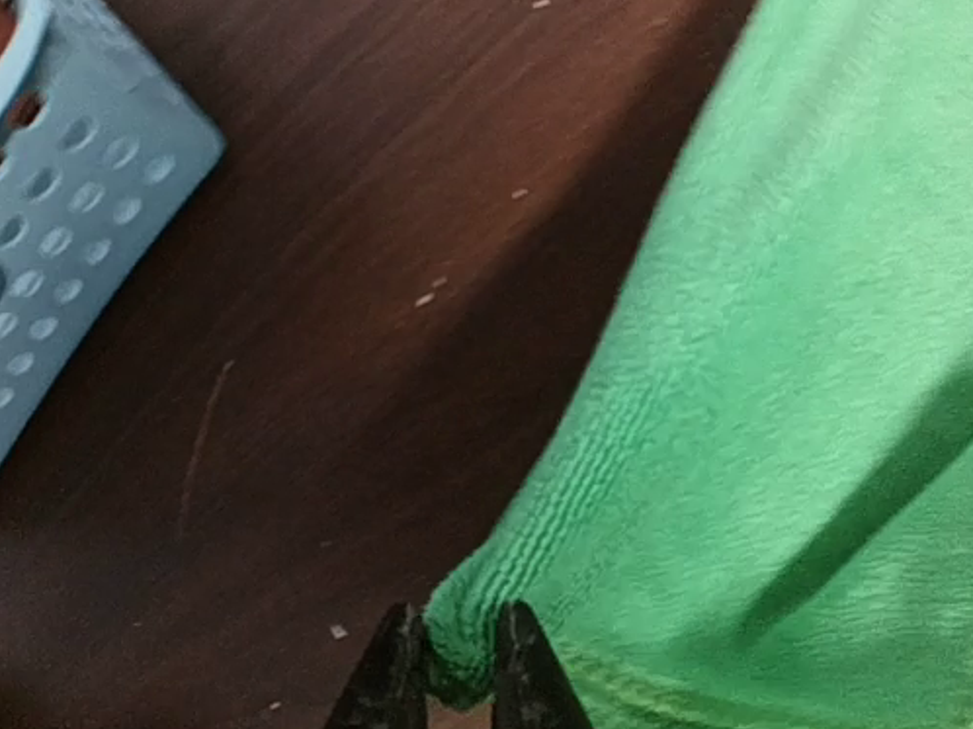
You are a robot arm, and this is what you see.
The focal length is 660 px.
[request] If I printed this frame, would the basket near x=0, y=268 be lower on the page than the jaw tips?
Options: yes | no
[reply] no
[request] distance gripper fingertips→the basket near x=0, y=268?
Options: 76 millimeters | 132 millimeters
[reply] 132 millimeters
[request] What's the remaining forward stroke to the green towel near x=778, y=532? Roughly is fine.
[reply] 23 millimeters
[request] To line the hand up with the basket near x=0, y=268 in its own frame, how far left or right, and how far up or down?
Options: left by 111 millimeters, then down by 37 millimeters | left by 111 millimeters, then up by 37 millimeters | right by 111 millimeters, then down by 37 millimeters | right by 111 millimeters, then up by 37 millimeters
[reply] left by 111 millimeters, then up by 37 millimeters
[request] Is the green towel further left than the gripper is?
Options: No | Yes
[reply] No
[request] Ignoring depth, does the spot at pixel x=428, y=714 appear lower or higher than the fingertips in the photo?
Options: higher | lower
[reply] lower
